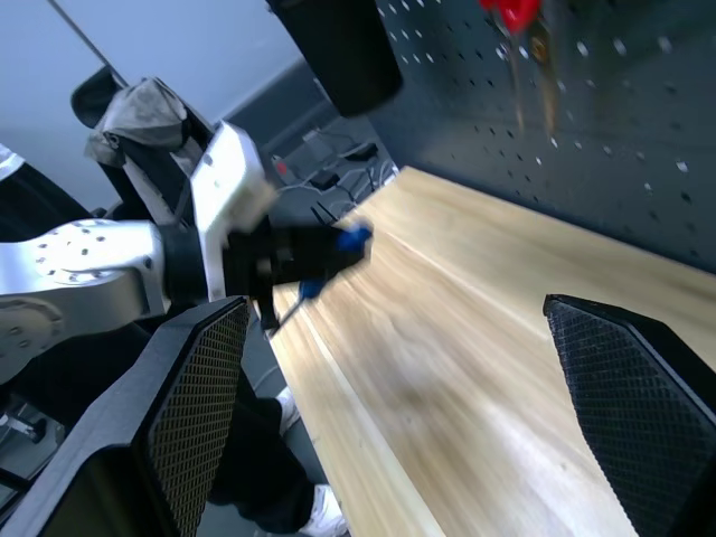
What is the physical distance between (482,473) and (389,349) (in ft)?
0.451

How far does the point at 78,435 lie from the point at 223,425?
0.028m

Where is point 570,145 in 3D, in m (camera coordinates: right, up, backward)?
(0.160, 0.090, -0.323)

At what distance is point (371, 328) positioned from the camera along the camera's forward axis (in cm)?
42.0

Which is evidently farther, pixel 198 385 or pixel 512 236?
pixel 512 236

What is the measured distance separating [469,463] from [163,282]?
0.223 m

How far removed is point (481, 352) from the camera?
0.332 m

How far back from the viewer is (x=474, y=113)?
403mm

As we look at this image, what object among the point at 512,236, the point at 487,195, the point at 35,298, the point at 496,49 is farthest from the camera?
the point at 487,195

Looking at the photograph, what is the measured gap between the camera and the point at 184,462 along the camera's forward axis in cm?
6.6

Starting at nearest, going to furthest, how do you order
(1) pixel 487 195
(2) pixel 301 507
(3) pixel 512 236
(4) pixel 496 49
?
(4) pixel 496 49, (3) pixel 512 236, (1) pixel 487 195, (2) pixel 301 507

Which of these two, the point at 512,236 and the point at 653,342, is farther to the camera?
the point at 512,236

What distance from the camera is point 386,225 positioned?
0.539m

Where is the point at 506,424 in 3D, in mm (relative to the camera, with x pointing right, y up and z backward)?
(99, -102, -284)

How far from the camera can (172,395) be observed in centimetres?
6.4

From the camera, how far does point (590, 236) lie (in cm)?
35.2

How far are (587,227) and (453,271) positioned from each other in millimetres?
120

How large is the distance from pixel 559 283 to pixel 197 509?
323 millimetres

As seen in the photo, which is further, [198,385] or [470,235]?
[470,235]

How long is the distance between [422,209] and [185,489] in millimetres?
475

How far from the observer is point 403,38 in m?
0.409

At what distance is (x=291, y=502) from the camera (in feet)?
3.124

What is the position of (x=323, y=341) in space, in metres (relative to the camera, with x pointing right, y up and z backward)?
(-0.030, -0.075, -0.447)
